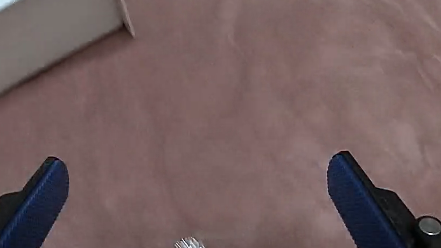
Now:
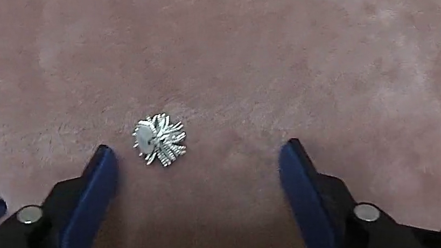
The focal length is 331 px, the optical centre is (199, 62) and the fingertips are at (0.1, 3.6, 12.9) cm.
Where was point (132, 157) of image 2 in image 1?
out of view
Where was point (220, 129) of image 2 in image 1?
[228, 246]
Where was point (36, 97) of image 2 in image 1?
[106, 229]
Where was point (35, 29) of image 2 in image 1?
[94, 181]
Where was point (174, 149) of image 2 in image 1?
out of view
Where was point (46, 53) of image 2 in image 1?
[107, 199]
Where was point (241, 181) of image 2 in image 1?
out of view
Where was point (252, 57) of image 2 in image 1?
[243, 203]
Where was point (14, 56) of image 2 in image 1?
[81, 199]
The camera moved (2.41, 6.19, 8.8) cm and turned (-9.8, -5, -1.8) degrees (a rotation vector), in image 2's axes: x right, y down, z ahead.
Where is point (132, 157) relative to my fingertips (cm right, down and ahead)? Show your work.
In image 1: out of view, so can't triangulate
Estimated depth ≈ 11.9 cm
Right of the camera ≈ -2.5 cm
Down from the camera ≈ 3.6 cm
Offset = (right, down, depth) - fingertips = (-2.5, 3.6, 11.9) - (0.1, 3.6, 12.9) = (-2.6, 0.0, -1.0) cm
Would closing now pinch that exact spot? maybe
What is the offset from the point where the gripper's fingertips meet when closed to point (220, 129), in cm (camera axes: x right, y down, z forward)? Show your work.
In image 1: (228, 246)
Lens distortion: too large to triangulate
Estimated depth ≈ 11.9 cm
Right of the camera = (x - centre x) × depth / focal length = (220 - 199) × 11.9 / 331 = 0.8 cm
Down from the camera = (y - centre y) × depth / focal length = (129 - 62) × 11.9 / 331 = 2.4 cm
Offset = (right, down, depth) - fingertips = (0.8, 2.4, 11.9) - (0.1, 3.6, 12.9) = (0.7, -1.2, -1.0) cm
Would closing now pinch that exact spot? maybe
